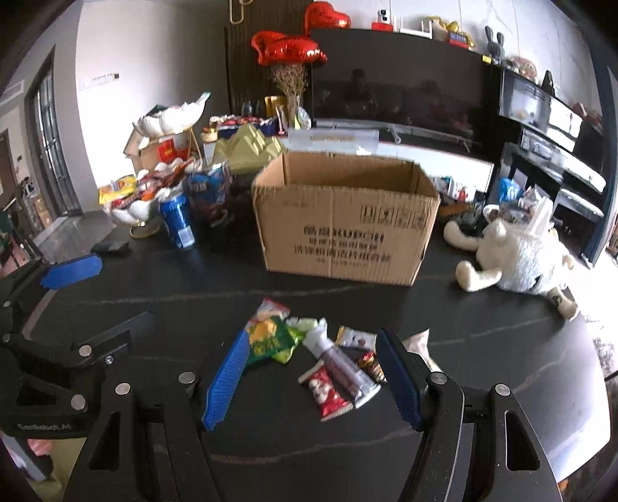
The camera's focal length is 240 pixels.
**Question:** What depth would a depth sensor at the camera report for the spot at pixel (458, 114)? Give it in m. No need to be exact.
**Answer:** ~1.2 m

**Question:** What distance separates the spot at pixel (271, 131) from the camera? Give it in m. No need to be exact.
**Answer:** ~1.3 m

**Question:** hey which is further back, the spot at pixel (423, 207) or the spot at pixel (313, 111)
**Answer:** The spot at pixel (313, 111)

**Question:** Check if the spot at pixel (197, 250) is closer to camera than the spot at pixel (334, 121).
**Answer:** Yes

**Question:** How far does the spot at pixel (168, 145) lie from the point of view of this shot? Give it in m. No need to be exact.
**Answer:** ~1.9 m

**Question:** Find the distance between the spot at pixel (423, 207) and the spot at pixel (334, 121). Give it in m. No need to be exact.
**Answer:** ~1.5 m

